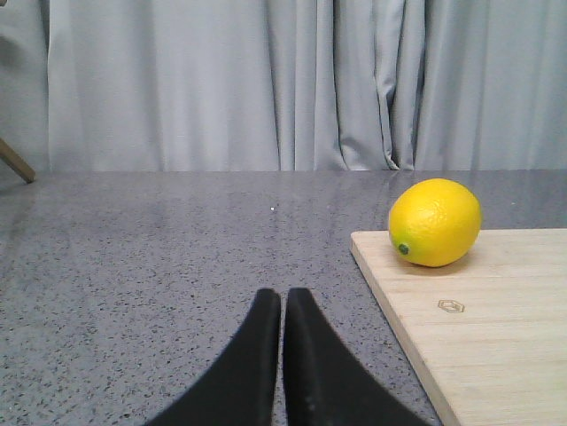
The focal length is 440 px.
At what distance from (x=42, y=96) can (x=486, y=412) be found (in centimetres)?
72.4

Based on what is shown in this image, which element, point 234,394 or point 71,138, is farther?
point 71,138

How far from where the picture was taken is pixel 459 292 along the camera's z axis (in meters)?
0.319

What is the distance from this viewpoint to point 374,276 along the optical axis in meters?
0.344

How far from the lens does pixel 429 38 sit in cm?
69.9

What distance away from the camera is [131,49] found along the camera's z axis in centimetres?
67.3

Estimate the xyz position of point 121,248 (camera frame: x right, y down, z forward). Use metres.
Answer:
(-0.161, 0.052, 0.435)

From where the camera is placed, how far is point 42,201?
573 mm

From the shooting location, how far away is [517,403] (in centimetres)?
21.7

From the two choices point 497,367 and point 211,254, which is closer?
point 497,367

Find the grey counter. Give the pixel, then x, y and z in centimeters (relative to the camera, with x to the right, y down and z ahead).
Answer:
(177,257), at (-10.1, 5.9, 41.3)

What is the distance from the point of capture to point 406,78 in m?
0.698

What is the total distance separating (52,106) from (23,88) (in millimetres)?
49

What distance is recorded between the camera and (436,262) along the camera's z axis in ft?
1.105

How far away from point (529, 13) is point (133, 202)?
2.185 feet

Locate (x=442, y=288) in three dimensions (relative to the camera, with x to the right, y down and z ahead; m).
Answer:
(0.117, 0.069, 0.324)

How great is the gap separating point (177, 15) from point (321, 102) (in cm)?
25.8

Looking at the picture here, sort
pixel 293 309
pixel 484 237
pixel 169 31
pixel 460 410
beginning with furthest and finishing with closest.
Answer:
pixel 169 31, pixel 484 237, pixel 460 410, pixel 293 309
